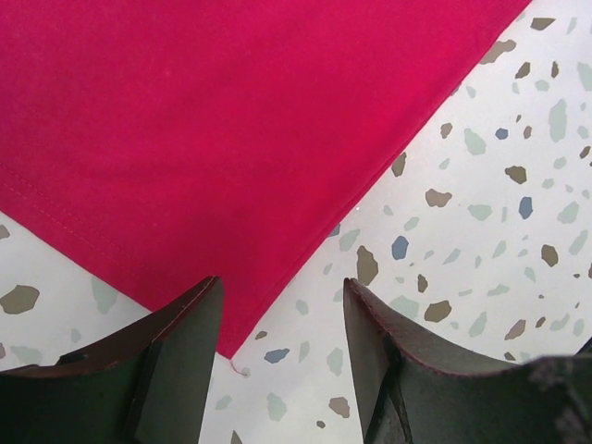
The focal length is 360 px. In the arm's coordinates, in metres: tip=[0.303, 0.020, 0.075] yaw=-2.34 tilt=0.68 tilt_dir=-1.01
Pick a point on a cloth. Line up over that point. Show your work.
Cloth: at (186, 141)
Spot straight below the gripper: (265, 246)
Gap right in the picture ≈ -0.041 m
Gap up in the picture ≈ 0.060 m
Picture right, in the arm's axes = (cos(yaw), sin(yaw)) = (cos(-2.34), sin(-2.34)) = (-0.696, -0.718)
Picture up, in the arm's axes = (-sin(yaw), cos(yaw)) = (0.718, -0.696)
Move = gap right * picture right + gap up * picture up = -0.041 * (-0.696, -0.718) + 0.060 * (0.718, -0.696) = (0.072, -0.012) m
Goal = tip + move = (0.303, 0.020) + (0.072, -0.012) = (0.375, 0.008) m
Distance to move = sqrt(0.072^2 + (-0.012)^2) = 0.073 m
Lined up to begin with (within 0.02 m)? 0.073 >= 0.02, so no
